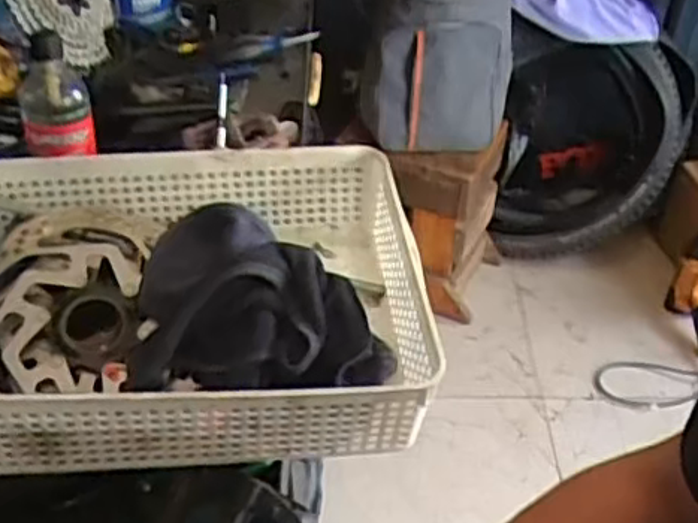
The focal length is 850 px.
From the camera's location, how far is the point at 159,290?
56.9 centimetres

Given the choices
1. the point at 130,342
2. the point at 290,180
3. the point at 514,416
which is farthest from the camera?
the point at 514,416

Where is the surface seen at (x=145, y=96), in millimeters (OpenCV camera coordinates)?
(-245, -199, 1017)

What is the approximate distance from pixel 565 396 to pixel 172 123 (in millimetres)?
1157

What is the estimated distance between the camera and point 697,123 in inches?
76.13

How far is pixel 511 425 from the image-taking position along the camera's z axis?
173.1cm

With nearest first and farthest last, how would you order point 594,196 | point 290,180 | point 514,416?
1. point 290,180
2. point 514,416
3. point 594,196

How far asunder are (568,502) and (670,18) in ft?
5.483

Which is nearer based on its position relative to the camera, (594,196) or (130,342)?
(130,342)

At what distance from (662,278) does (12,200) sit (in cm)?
165.0

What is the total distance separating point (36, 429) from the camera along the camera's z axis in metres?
0.499

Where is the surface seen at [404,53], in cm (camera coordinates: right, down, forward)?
(10.4, -39.1, 158.6)

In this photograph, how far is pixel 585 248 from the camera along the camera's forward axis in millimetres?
2013

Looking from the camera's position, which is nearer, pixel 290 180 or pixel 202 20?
pixel 290 180

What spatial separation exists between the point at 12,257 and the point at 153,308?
0.100 meters

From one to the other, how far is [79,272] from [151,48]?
0.617 meters

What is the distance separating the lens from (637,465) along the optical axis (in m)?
0.426

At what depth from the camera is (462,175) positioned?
1697 mm

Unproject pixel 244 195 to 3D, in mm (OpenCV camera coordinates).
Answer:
(-85, -54, 687)

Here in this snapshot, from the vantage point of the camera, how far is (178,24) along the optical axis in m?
1.166

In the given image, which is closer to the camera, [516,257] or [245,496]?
[245,496]

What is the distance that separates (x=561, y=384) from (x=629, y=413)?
16.1 cm

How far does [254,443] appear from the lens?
534 millimetres
